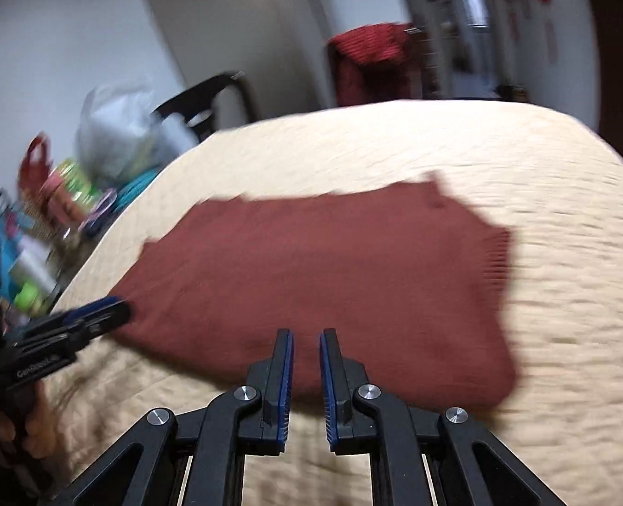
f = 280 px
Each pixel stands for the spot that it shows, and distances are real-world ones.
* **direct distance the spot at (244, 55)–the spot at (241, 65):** 5.0 cm
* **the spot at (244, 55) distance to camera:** 93.6 cm
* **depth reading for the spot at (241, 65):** 97.2 cm
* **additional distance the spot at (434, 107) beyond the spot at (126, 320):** 25.7 cm
